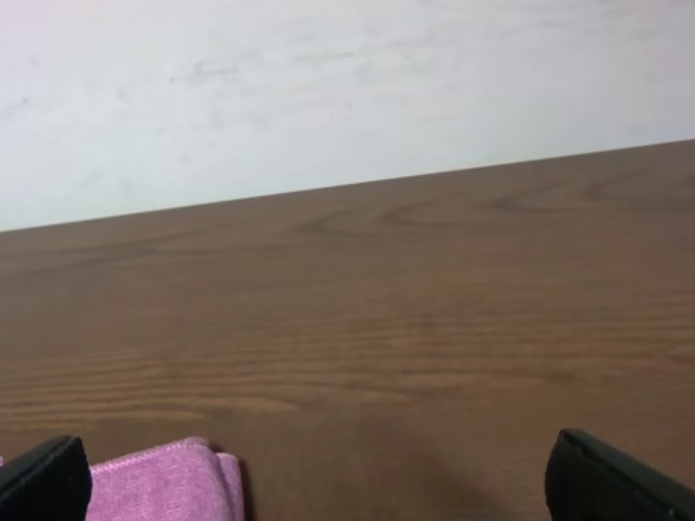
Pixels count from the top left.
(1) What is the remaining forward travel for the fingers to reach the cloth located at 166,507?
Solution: approximately 3.9 inches
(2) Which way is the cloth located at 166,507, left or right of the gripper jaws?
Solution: left
